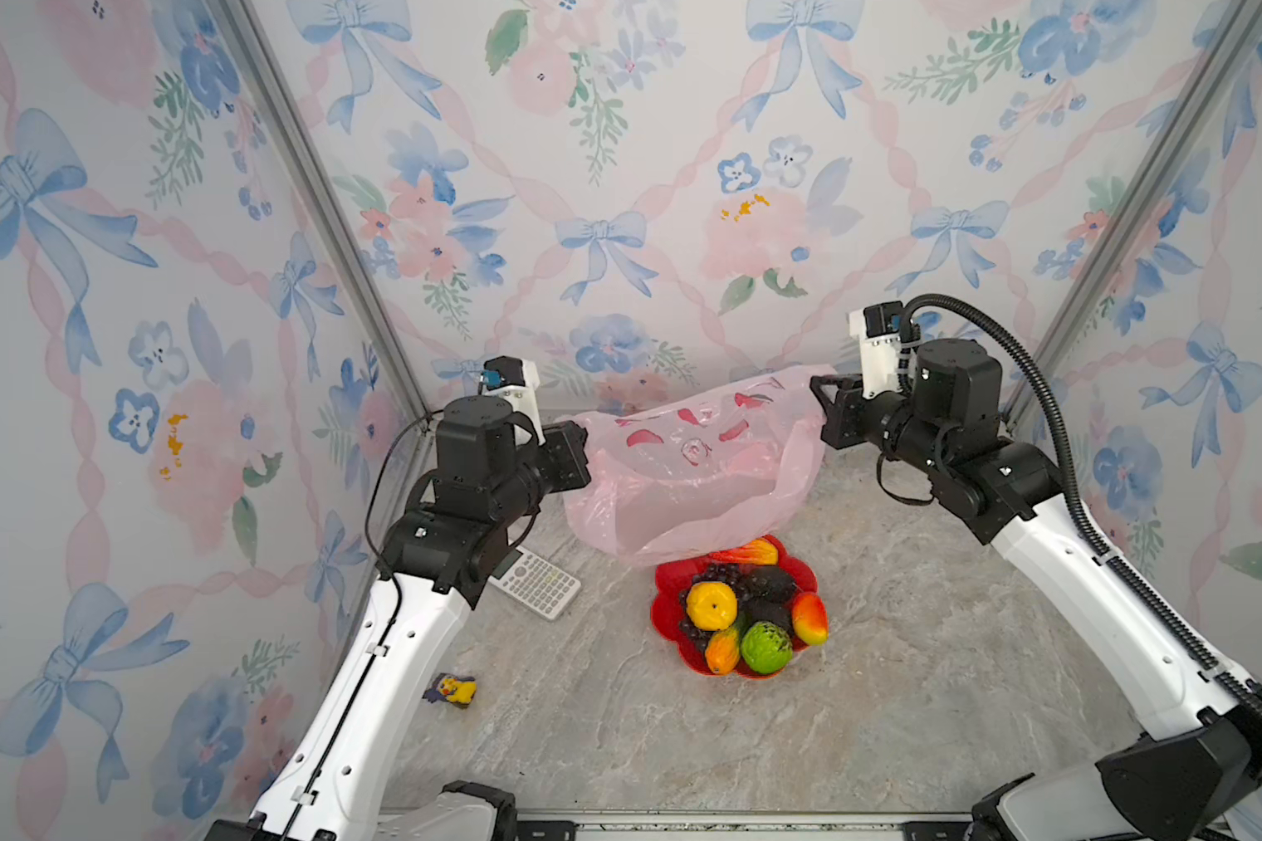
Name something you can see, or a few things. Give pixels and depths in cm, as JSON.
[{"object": "green custard apple", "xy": [765, 647], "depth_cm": 83.0}, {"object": "red-yellow pear", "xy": [809, 615], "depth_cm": 88.0}, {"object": "yellow fruit", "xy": [711, 605], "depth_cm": 86.6}, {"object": "dark grape bunch", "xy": [732, 574], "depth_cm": 97.3}]
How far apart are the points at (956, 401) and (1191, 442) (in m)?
0.559
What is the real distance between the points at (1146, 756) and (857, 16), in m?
0.856
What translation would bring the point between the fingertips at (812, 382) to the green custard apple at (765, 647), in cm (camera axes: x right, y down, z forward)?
-4.3, 33.9, 9.8
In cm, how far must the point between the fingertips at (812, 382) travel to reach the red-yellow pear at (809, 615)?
34.3
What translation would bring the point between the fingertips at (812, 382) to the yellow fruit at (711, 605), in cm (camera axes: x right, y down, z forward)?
-11.2, 29.1, 13.5
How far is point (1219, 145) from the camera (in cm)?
81.5
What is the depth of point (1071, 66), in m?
0.821
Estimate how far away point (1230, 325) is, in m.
0.803
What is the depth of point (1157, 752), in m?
0.429
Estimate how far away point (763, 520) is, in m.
0.786
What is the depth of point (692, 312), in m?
1.114
